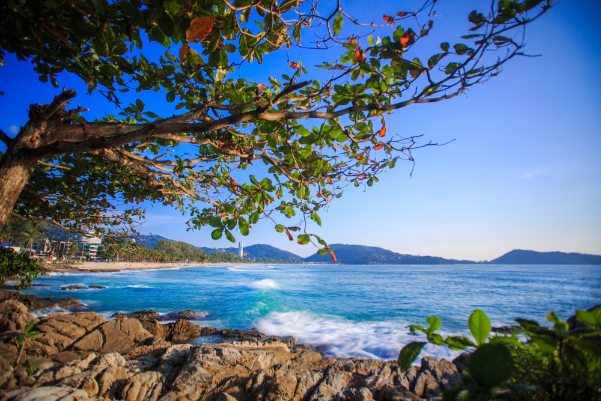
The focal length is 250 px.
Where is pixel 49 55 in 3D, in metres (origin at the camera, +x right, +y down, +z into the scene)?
(-2.20, -1.27, 2.18)

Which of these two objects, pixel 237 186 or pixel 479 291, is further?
pixel 479 291

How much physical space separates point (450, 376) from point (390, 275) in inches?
2000

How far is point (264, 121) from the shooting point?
2143 mm

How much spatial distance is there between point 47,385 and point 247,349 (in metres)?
2.84

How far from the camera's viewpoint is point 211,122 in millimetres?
1906

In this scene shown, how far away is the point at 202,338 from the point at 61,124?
27.2ft

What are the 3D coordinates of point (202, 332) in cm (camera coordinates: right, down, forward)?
(-354, 474, 893)

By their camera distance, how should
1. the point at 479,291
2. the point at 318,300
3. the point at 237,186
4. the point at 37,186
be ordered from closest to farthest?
the point at 237,186, the point at 37,186, the point at 318,300, the point at 479,291

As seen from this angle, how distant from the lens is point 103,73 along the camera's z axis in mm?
2039

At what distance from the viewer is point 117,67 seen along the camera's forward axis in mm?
1973

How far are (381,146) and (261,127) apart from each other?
1.18 metres

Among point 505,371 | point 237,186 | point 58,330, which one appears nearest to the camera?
point 505,371

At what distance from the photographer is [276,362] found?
187 inches

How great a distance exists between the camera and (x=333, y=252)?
1.79 meters

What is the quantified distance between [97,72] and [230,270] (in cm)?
8245

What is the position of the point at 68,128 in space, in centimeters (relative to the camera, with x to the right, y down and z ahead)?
(-205, -64, 219)

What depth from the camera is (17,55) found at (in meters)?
2.32

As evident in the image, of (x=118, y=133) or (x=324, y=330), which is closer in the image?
(x=118, y=133)

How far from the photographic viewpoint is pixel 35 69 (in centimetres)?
243

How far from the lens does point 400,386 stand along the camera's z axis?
381cm

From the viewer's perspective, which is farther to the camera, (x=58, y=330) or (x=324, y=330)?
(x=324, y=330)

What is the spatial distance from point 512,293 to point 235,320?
28.3 meters
